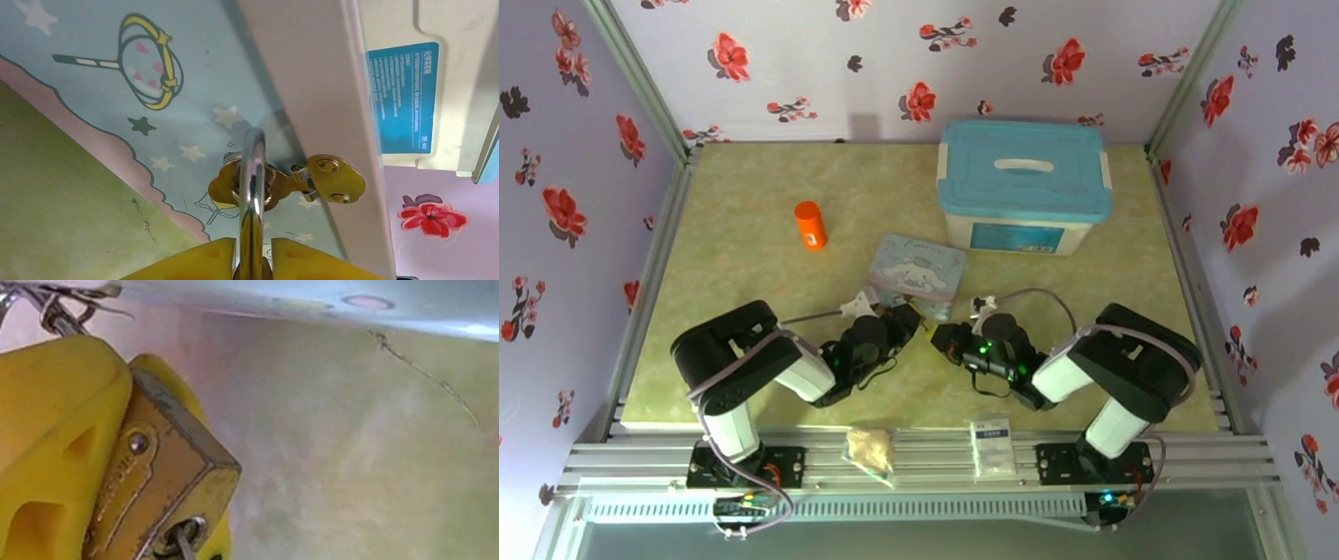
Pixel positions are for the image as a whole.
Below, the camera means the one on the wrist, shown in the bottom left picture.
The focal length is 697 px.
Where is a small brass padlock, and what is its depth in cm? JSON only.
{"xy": [159, 503], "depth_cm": 10.2}
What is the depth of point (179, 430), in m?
0.104
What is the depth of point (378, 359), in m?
0.135
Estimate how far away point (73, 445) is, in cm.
10.2
